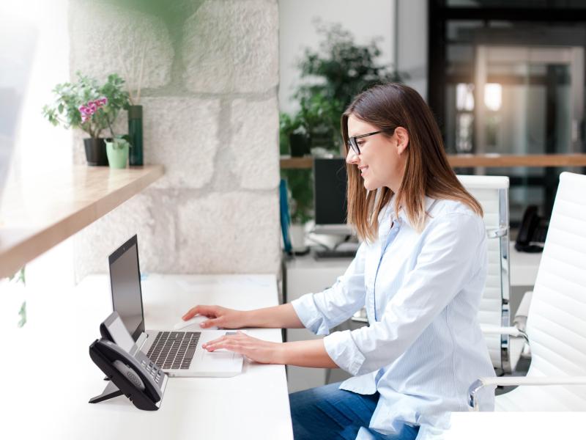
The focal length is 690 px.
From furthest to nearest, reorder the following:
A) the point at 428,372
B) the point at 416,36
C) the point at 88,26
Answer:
1. the point at 416,36
2. the point at 88,26
3. the point at 428,372

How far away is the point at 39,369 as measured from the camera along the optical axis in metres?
1.57

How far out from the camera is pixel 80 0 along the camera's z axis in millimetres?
2467

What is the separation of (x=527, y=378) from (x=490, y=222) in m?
0.87

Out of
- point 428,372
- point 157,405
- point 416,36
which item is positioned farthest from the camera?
point 416,36

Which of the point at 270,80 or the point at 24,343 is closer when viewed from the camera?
the point at 24,343

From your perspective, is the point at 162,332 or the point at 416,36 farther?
the point at 416,36

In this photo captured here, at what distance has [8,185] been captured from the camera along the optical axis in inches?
38.6

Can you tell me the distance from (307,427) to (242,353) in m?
0.31

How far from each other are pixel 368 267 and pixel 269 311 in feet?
1.01

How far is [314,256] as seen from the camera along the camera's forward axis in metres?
3.03

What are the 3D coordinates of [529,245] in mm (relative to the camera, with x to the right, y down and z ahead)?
(1110, 119, 3252)

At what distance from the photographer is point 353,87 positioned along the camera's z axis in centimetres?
429

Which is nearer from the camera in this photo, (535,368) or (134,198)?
(535,368)

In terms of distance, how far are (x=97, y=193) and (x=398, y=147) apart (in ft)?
2.29

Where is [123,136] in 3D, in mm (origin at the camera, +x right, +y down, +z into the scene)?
(-592, -290, 2416)

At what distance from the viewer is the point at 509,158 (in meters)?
3.42

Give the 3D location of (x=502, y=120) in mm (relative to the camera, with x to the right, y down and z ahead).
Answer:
(1607, -760, 5301)

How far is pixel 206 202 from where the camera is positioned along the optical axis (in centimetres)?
255

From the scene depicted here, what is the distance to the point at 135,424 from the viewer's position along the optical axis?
4.23 ft

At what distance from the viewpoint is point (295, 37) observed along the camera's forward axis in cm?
520

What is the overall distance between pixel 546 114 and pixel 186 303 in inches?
158

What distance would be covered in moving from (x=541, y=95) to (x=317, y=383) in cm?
342
